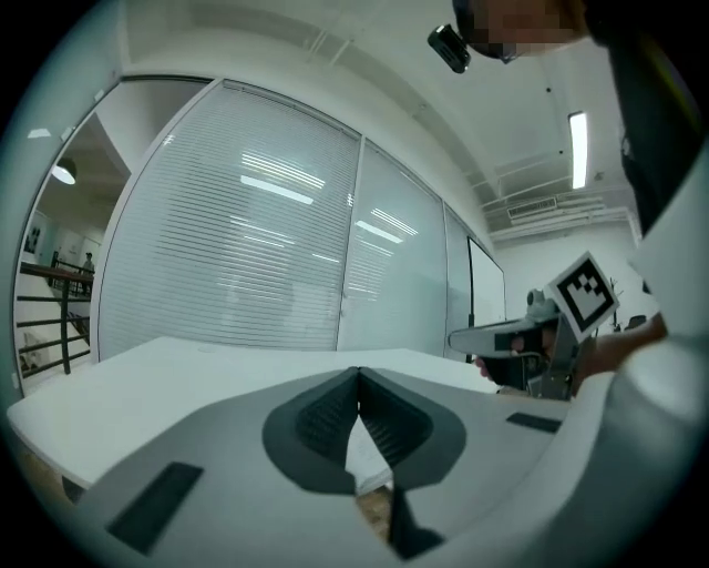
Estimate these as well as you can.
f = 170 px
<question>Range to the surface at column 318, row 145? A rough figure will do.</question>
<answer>Roughly 32 inches</answer>
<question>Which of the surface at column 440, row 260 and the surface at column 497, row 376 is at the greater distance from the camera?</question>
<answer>The surface at column 440, row 260</answer>
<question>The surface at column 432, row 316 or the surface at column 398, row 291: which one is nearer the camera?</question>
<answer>The surface at column 398, row 291</answer>
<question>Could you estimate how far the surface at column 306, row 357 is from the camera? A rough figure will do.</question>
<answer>Roughly 23 inches</answer>
